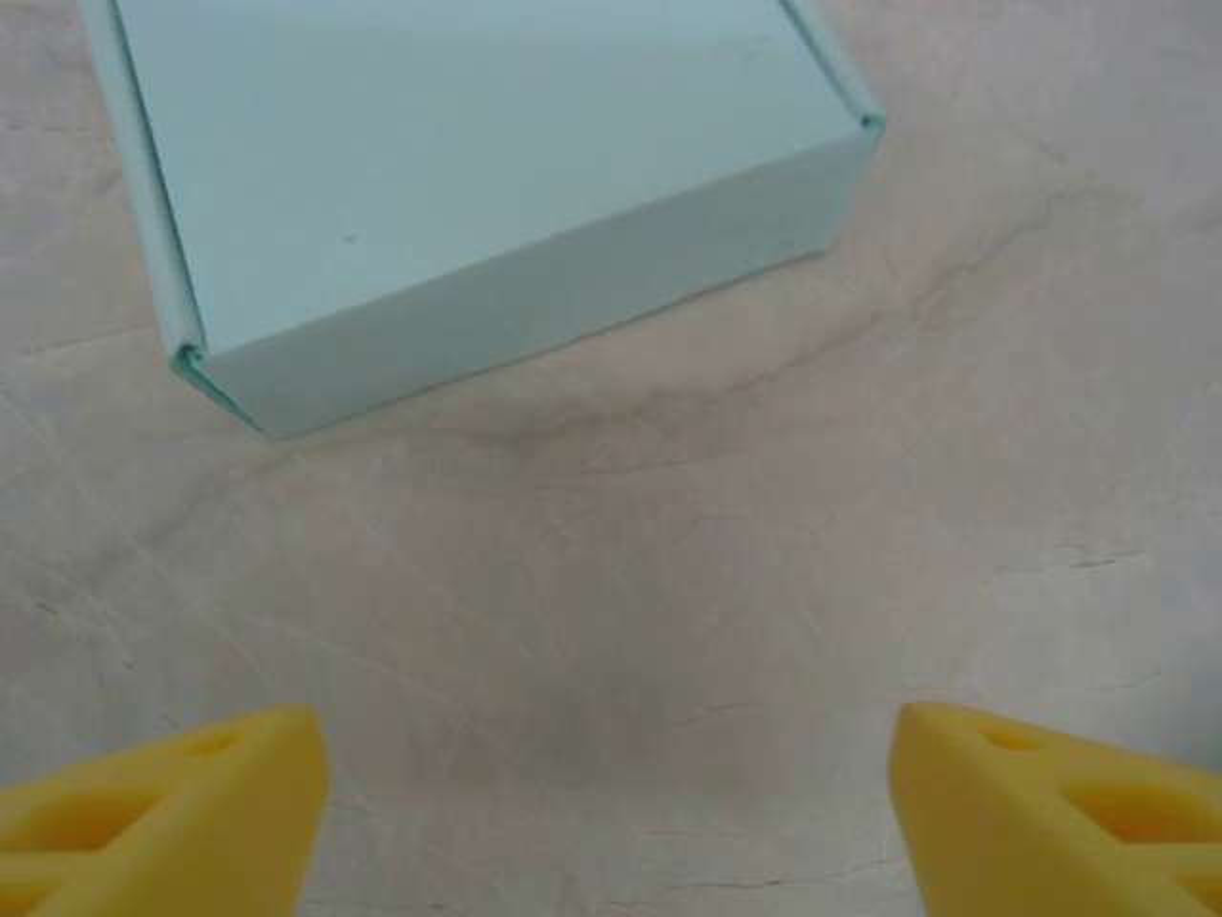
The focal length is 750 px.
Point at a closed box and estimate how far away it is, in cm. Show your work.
Pixel: (478, 172)
Edge pixels: (136, 217), (844, 217)
Apparent size = 844 − 136 = 708 px
Real size ≈ 15.7 cm
Distance = focal length × real size ÷ apparent size = 750 × 15.7 ÷ 708 = 16.6 cm
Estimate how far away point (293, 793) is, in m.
0.085
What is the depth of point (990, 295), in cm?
19.3
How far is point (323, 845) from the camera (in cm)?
15.1
